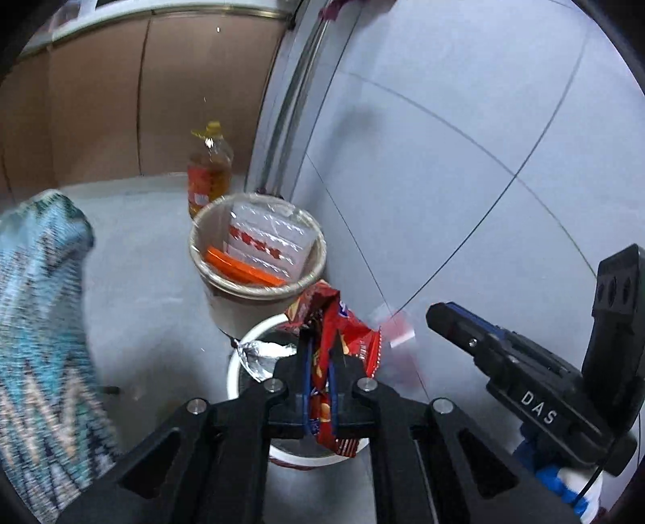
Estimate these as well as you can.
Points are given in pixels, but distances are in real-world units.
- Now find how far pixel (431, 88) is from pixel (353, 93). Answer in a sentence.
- I get 254 mm.
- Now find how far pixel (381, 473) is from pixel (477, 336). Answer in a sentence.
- I get 102 mm.
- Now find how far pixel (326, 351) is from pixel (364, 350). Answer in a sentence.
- I get 45 mm.
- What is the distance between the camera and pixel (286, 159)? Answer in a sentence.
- It's 495 mm away.
